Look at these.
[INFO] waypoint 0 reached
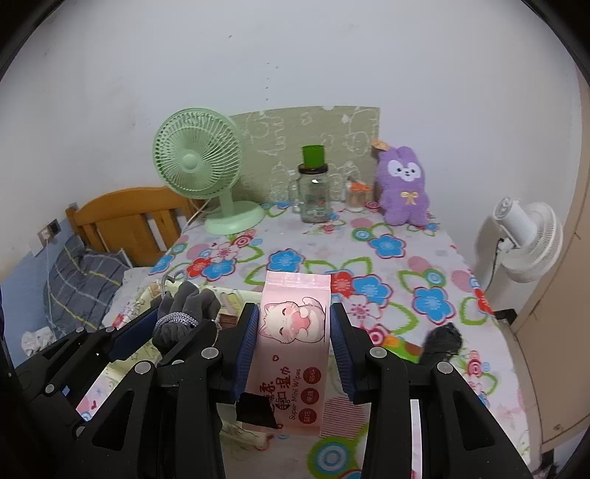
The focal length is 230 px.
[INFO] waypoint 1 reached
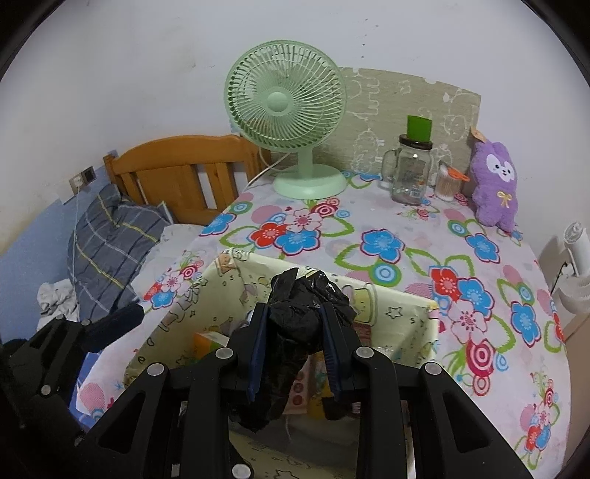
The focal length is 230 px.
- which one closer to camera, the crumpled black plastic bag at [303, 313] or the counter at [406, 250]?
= crumpled black plastic bag
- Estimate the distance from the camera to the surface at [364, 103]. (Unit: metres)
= 0.449
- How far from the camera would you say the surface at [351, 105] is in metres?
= 0.465
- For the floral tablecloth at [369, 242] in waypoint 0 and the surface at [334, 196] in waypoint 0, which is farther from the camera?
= surface at [334, 196] in waypoint 0
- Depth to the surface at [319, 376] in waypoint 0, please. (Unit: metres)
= 0.104
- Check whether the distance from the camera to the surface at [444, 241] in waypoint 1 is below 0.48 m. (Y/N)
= Y.
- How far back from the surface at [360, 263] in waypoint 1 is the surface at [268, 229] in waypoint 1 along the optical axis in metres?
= 0.080
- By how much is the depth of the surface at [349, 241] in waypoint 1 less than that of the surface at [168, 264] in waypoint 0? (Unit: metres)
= 0.122
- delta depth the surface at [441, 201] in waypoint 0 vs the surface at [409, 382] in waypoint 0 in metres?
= 0.551
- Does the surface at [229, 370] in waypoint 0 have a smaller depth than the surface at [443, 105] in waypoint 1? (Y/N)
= Y.
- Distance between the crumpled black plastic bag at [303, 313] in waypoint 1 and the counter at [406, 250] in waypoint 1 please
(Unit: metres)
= 0.288
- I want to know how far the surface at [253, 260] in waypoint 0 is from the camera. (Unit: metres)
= 0.468
